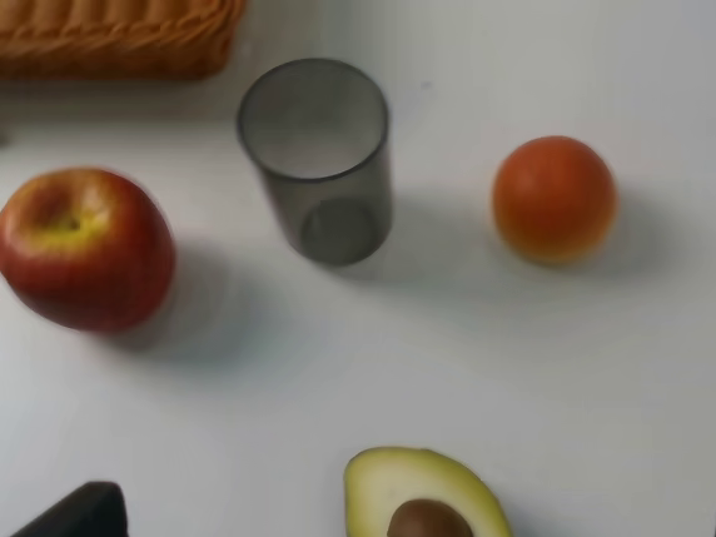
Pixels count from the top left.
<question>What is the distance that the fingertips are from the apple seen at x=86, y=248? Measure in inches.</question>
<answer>10.5 in.</answer>
